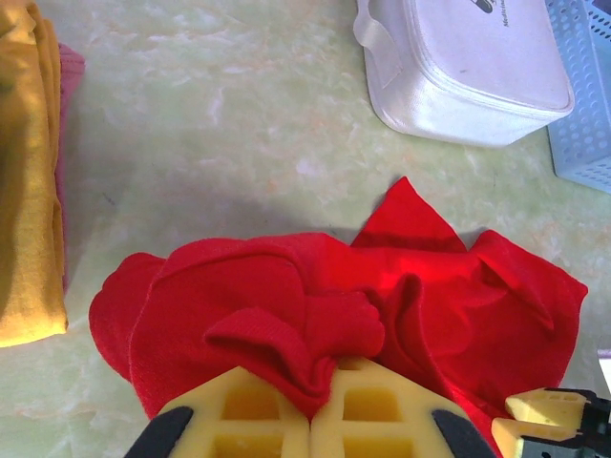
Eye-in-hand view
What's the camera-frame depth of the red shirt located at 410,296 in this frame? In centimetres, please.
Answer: I'd estimate 9.4 cm.
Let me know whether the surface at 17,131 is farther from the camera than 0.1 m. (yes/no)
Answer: Yes.
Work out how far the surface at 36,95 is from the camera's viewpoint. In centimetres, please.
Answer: About 22.2 cm from the camera.
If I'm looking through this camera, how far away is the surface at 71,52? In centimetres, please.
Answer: The depth is 29.3 cm.
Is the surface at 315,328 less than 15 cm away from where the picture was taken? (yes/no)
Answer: Yes.
